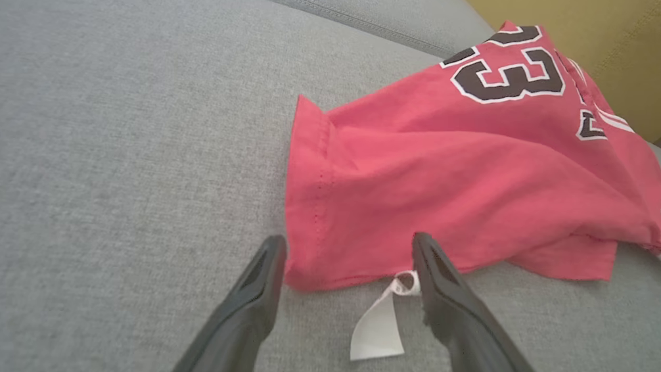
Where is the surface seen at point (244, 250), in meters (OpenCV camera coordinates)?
(-0.036, 0.028, 0.137)

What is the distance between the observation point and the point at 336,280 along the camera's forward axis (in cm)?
13.7

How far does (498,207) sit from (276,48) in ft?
0.65

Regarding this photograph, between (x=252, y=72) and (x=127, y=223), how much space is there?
0.14 meters

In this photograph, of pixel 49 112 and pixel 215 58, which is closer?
pixel 49 112

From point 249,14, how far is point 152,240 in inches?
9.56

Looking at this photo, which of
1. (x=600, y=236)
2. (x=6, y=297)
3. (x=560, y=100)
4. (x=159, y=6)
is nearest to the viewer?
(x=6, y=297)

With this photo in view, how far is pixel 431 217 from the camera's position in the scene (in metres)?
0.16

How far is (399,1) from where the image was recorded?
59.7 centimetres

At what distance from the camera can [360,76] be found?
0.878 ft

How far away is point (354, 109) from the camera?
0.665 ft

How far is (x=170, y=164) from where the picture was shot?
0.15 m

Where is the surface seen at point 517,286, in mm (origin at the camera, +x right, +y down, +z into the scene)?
(103, 55, 166)

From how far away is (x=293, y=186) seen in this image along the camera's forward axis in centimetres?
13.7

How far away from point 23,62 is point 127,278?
145 mm

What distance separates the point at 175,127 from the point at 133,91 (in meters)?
0.04

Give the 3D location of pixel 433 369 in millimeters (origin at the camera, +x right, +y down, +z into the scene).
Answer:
(44, 78, 127)

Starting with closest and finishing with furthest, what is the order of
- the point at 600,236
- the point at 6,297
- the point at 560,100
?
the point at 6,297 < the point at 600,236 < the point at 560,100

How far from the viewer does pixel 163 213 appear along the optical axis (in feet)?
0.45

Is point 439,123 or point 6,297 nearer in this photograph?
point 6,297

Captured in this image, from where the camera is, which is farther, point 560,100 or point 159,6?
point 159,6

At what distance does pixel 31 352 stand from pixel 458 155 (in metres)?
0.19

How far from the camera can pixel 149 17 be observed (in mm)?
244
